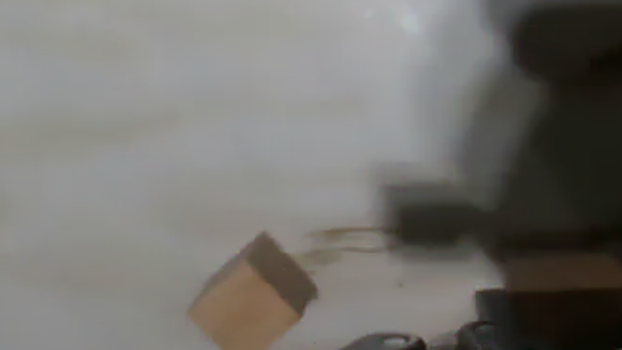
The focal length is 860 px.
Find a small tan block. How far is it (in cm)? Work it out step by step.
Location: (257, 295)
Edges: (213, 340), (292, 261)
Size in the image = √((292 − 213)² + (340 − 261)²) = 112 px
Real size ≈ 4.3 cm
Distance = focal length × real size ÷ size in the image = 860 × 4.3 ÷ 112 = 33.0 cm
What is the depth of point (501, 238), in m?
0.33
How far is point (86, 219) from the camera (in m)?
0.33
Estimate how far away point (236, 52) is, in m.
0.32
